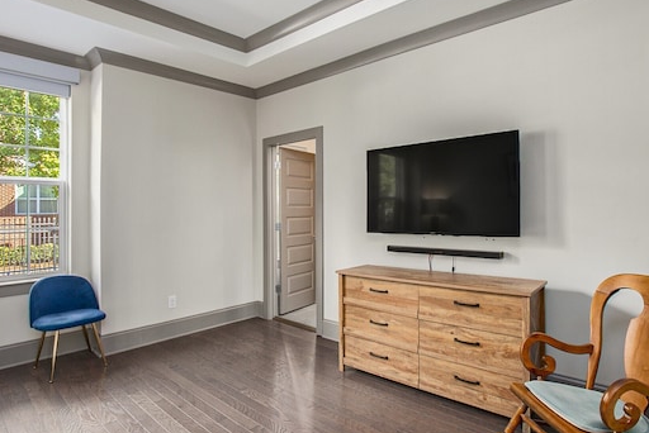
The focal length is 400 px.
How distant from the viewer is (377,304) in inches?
118

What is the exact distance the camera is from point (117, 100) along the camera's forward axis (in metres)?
3.53

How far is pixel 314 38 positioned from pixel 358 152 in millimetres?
1068

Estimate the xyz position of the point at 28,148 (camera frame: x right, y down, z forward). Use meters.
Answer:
(-2.55, -0.59, 3.35)

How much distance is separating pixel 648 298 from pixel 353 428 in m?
1.68

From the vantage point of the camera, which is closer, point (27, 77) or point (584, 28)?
point (584, 28)

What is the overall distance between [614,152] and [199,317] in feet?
12.5

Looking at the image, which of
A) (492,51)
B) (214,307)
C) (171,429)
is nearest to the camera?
(171,429)

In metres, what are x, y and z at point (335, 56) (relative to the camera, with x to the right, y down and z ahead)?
(0.10, -1.50, 3.68)

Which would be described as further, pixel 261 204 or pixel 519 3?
pixel 261 204

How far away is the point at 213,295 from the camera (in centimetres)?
433

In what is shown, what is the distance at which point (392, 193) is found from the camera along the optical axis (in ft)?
10.9

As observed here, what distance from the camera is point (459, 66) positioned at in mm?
3060

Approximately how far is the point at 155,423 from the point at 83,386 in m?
0.87

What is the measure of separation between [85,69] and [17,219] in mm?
1477

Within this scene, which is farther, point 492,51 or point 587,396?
point 492,51

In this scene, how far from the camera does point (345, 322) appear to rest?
3206mm

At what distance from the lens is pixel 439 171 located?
9.86 feet

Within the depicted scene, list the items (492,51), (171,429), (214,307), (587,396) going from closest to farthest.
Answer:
(587,396) → (171,429) → (492,51) → (214,307)

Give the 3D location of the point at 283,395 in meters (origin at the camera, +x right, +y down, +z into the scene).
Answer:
(-0.29, 1.23, 2.78)

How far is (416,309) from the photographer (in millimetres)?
2785

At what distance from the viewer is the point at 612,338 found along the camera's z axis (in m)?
2.46

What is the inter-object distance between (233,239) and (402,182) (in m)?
2.18
